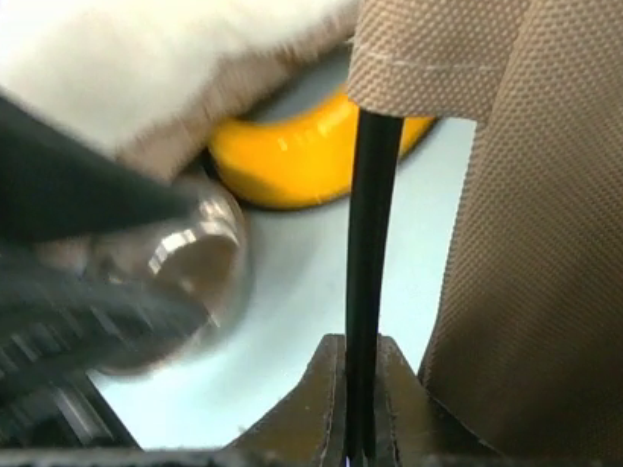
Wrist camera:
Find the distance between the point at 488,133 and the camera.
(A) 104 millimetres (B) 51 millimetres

(A)

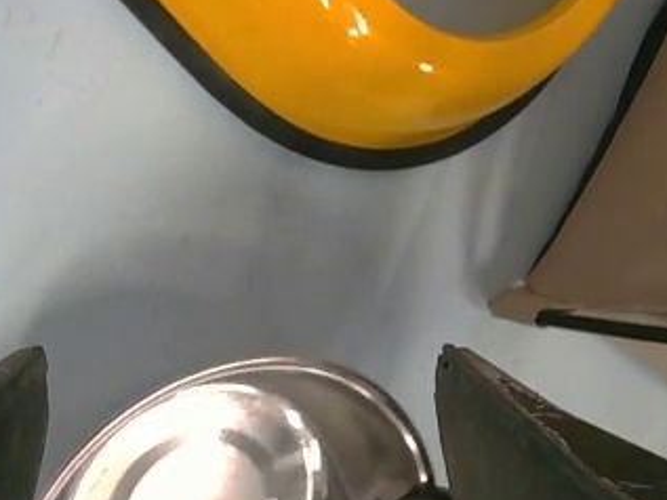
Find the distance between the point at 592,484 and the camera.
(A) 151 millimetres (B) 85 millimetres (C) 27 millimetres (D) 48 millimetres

(B)

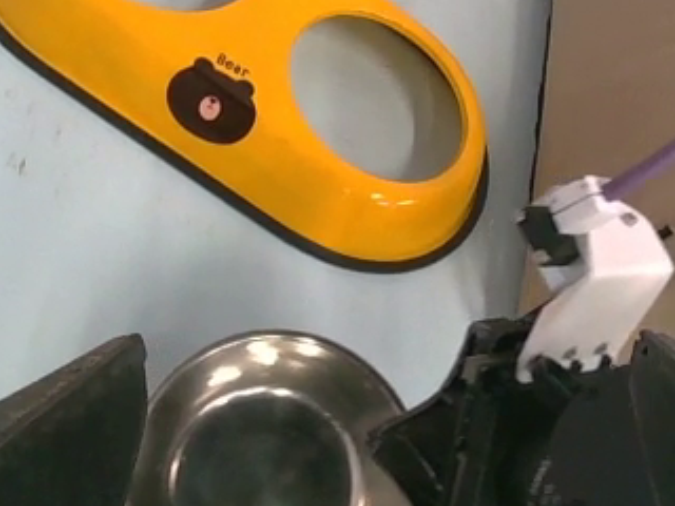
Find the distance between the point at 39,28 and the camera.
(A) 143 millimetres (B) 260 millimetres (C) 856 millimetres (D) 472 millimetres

(D)

